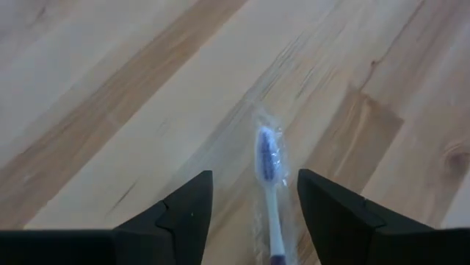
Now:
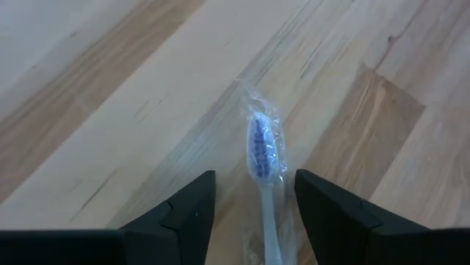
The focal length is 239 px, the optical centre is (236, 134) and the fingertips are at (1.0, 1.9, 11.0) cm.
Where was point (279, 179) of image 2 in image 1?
[282, 182]
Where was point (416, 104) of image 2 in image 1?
[396, 119]
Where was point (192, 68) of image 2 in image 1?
[204, 88]
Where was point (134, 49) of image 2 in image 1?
[154, 74]
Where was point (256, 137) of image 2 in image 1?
[263, 147]
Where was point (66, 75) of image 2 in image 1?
[98, 95]
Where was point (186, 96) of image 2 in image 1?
[200, 112]
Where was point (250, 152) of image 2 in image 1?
[258, 160]
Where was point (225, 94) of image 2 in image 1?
[235, 111]
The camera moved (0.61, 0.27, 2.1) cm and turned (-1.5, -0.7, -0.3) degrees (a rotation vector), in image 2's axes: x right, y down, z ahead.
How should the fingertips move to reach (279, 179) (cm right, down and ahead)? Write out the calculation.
Match in image 1: (282, 182)
Lens distortion: small
With the camera's turn undone = (282, 182) rotated by (1.5, 0.7, 0.3) degrees = (285, 176)
Parallax in x = 285 − 279 = 6 px, too small to triangulate
Depth by eye ≈ 11.1 cm
Right of the camera = (x − centre x) × depth ÷ focal length = (279 − 236) × 11.1 ÷ 239 = 2.0 cm
Down from the camera = (y − centre y) × depth ÷ focal length = (179 − 134) × 11.1 ÷ 239 = 2.1 cm
From the fingertips = (right, down, depth) − fingertips = (2.0, 2.1, 11.1) − (1.0, 1.9, 11.0) = (1.0, 0.2, 0.1) cm
Between the fingers? yes
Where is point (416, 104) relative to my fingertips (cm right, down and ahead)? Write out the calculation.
Match in image 1: (396, 119)
Lens distortion: small, but there's too little parallax to triangulate reliably
Depth by eye ≈ 12.3 cm
Right of the camera = (x − centre x) × depth ÷ focal length = (416 − 236) × 12.3 ÷ 239 = 9.3 cm
Down from the camera = (y − centre y) × depth ÷ focal length = (104 − 134) × 12.3 ÷ 239 = -1.5 cm
From the fingertips = (right, down, depth) − fingertips = (9.3, -1.5, 12.3) − (1.0, 1.9, 11.0) = (8.3, -3.4, 1.3) cm
Between the fingers? no
